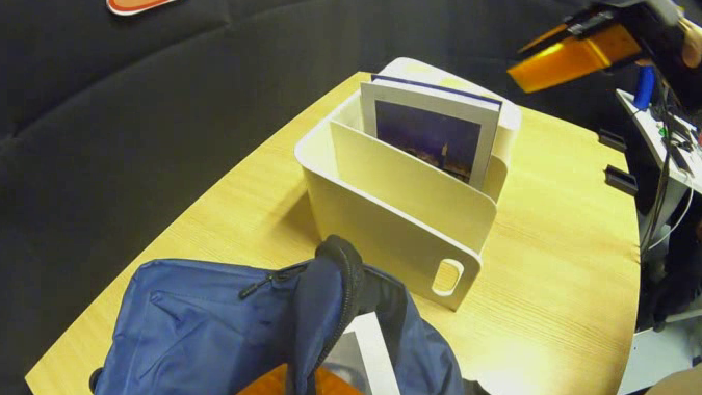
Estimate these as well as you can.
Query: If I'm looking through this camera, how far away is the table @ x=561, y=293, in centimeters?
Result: It's about 41.8 cm away.
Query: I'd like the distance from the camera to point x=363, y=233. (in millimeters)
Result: I'd estimate 406 mm.
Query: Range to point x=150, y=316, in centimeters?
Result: Around 29.6 cm.
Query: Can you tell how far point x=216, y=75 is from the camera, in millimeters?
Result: Looks like 458 mm.
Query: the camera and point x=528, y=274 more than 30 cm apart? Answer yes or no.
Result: Yes
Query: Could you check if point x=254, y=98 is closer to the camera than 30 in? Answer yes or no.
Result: Yes
